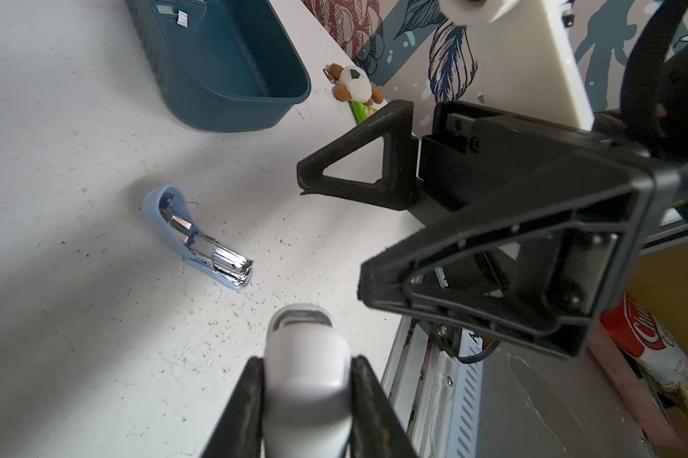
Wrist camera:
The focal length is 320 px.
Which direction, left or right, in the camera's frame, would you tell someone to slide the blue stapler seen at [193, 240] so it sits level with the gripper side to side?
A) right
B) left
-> A
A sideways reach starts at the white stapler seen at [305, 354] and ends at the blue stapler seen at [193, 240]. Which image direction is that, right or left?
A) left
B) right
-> A
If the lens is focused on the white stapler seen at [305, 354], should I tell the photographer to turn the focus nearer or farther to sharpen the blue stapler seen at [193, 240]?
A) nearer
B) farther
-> B
